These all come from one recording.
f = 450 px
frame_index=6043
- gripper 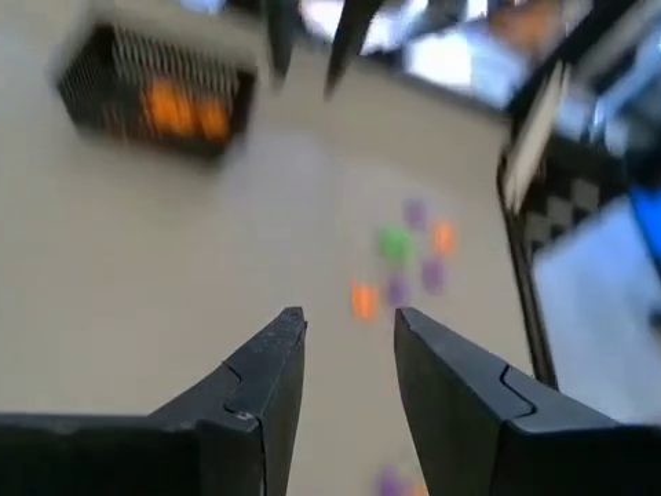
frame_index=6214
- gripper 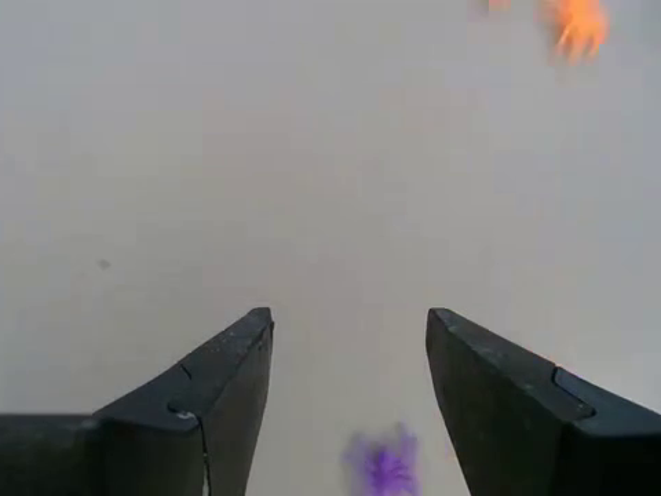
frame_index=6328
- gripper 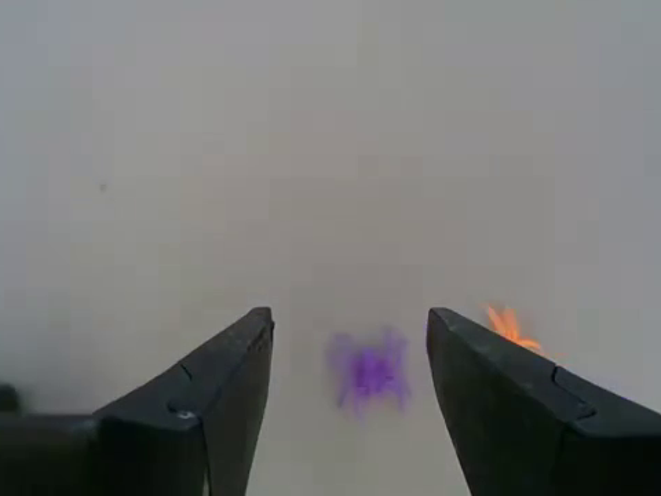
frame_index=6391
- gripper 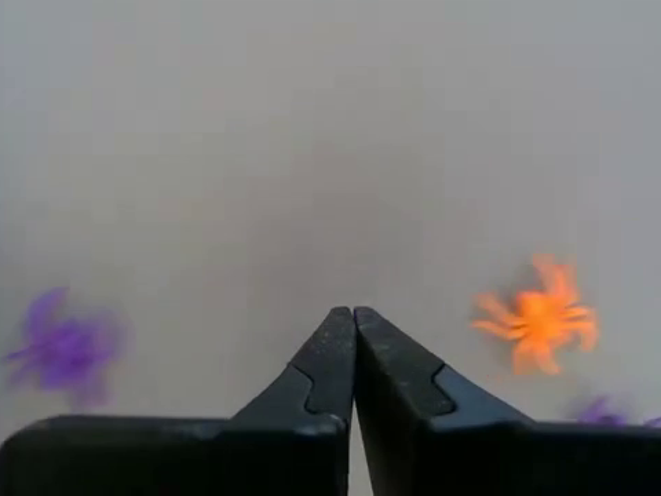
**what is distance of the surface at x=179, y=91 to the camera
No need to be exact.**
It's about 11 centimetres away.

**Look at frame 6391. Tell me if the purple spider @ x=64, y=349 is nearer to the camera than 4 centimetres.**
No.

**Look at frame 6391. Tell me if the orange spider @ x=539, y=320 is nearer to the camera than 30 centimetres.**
Yes.

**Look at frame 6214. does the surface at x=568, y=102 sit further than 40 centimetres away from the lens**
No.

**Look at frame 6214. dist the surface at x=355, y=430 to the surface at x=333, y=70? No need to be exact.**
My estimate is 12 centimetres.

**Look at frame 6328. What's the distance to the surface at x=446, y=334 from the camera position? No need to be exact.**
9 centimetres.

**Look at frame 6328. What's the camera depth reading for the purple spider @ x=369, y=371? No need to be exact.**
Looks like 17 centimetres.

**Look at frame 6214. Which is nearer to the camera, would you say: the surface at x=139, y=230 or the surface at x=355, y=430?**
Going with the surface at x=139, y=230.

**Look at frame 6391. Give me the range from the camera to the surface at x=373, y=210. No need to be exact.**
Close to 12 centimetres.

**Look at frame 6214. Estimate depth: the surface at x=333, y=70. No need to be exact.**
Close to 15 centimetres.

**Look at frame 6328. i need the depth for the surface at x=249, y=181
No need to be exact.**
Estimated at 16 centimetres.

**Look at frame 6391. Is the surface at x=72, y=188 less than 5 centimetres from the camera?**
No.

